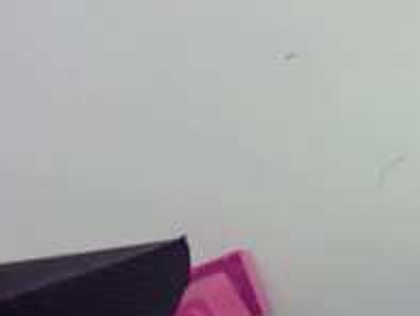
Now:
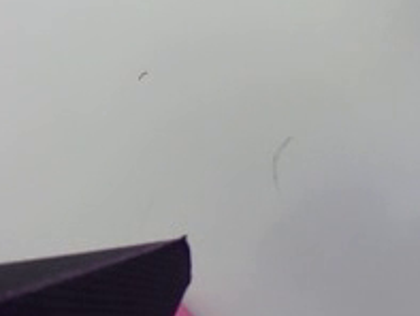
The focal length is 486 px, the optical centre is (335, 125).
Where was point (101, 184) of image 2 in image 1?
[215, 135]
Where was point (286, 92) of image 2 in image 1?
[413, 118]
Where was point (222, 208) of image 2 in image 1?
[324, 195]
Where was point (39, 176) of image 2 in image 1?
[154, 106]
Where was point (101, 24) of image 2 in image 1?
out of view
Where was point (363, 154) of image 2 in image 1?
out of view
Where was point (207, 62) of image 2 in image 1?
[353, 68]
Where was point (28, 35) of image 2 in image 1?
out of view
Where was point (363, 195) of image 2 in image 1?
out of view
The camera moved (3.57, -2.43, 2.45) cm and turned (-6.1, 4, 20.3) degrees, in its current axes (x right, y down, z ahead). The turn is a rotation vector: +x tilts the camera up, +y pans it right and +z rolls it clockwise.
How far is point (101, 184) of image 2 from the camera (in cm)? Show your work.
In image 1: (215, 135)
Lens distortion: too large to triangulate
Estimated depth ≈ 21.1 cm
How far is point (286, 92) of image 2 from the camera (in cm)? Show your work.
In image 1: (413, 118)
Lens distortion: small
Corrected for the turn = (413, 118) rotated by (6.1, -4, -20.3) degrees = (363, 46)
Disparity in x = 363 - 286 = 77 px
Pixels from centre = 363 - 335 = 28 px
Depth = (focal length · move right - pixels from centre · move ahead) / disparity = (486 · 3.57 - 28 · 2.45) / 77 = (1735.02 - 68.6) / 77 = 1666.42 / 77 = 21.6 cm
